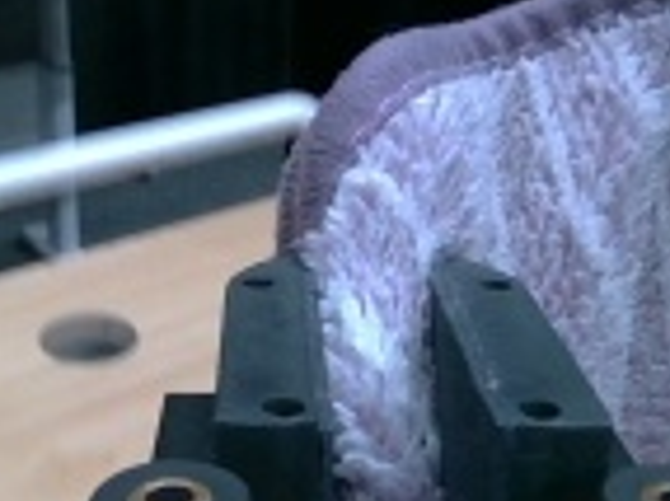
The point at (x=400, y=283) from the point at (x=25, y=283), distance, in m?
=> 0.489 m
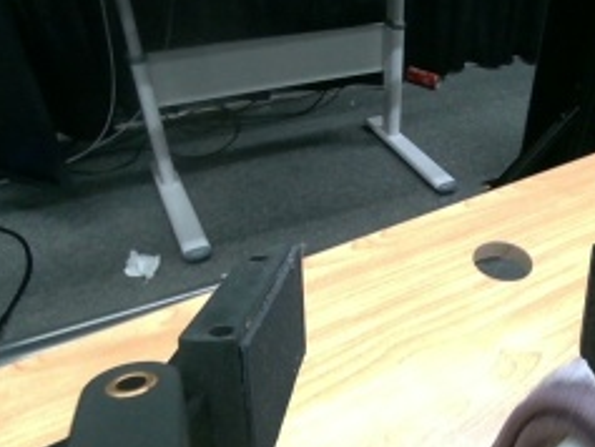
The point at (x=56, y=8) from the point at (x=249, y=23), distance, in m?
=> 0.563 m
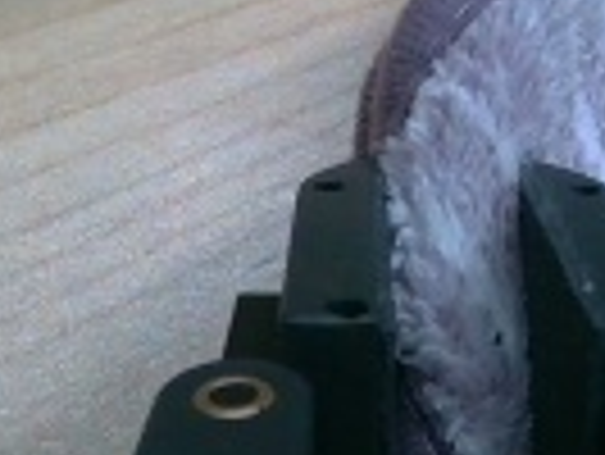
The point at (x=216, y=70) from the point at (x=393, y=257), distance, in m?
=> 0.046 m
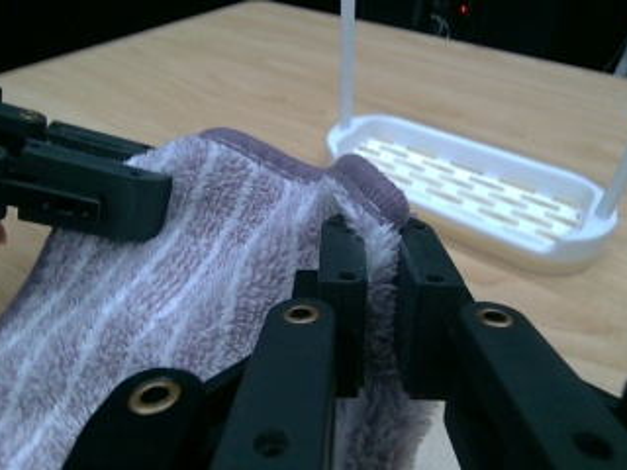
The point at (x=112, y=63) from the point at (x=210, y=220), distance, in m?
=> 0.391 m
